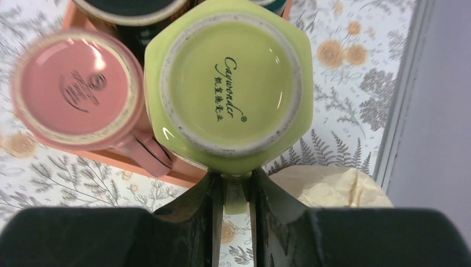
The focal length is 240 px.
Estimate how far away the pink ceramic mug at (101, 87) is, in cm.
16.8
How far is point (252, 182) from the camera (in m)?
0.11
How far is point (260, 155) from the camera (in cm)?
8.4
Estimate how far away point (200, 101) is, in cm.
7.6
